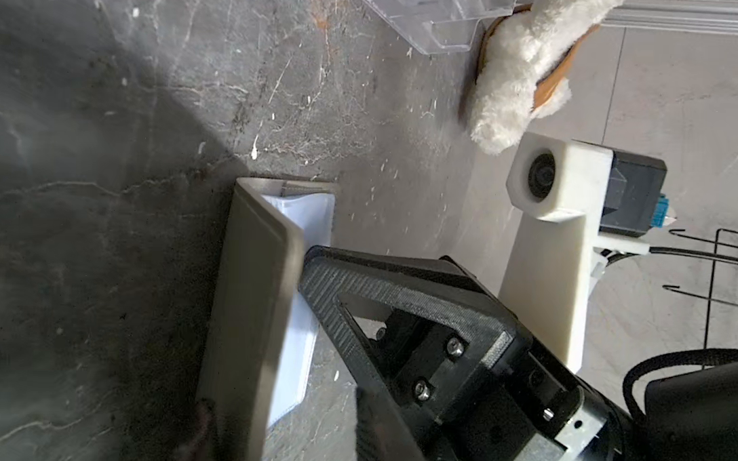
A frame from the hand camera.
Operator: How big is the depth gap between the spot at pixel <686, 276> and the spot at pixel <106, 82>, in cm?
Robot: 66.0 centimetres
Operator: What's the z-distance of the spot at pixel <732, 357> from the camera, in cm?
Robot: 22.0 centimetres
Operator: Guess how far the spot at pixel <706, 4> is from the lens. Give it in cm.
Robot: 76.5 centimetres
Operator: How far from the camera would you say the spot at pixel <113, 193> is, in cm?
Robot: 9.8 centimetres
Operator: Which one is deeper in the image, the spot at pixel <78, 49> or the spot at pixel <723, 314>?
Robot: the spot at pixel <723, 314>
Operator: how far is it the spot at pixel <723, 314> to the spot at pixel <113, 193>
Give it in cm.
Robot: 83.4 centimetres
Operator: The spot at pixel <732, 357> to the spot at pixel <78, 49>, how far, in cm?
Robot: 25.9 centimetres
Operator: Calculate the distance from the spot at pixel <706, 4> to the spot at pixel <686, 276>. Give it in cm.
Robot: 39.0 centimetres
